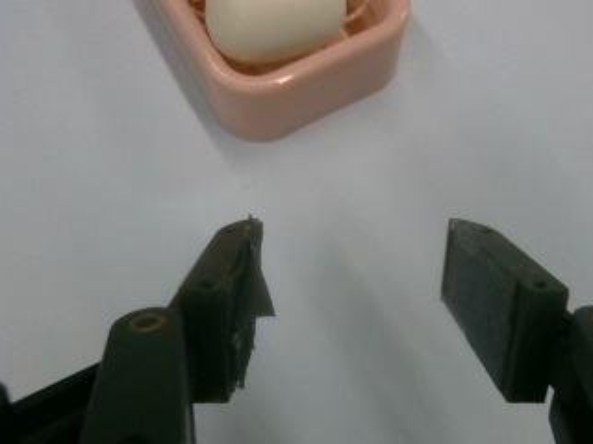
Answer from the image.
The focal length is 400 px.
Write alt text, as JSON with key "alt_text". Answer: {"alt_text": "Open dark gripper jaws above a white surface, with a cream bar in a pink dish at the top edge"}
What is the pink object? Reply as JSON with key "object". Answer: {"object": "soap dish"}
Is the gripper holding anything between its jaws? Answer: No, there is nothing between the gripper's jaws.
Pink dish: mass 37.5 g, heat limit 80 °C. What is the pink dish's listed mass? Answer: 37.5 g
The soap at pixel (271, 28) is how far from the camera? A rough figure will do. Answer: ~14 centimeters
